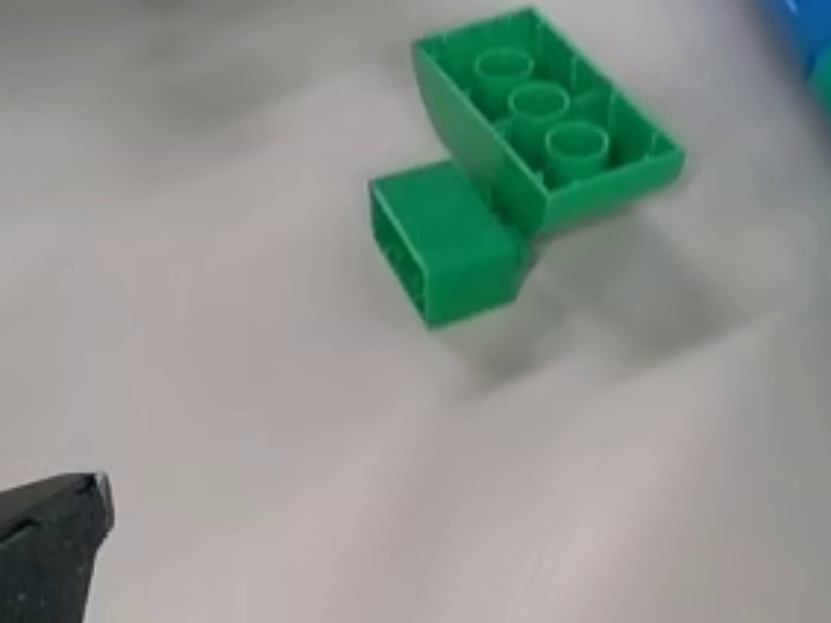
the small green block seen at <453, 254> width estimate (m):
0.022
the small green block seen at <453, 254> major axis length (m):
0.033
the small green block seen at <453, 254> range from camera (m):
0.223
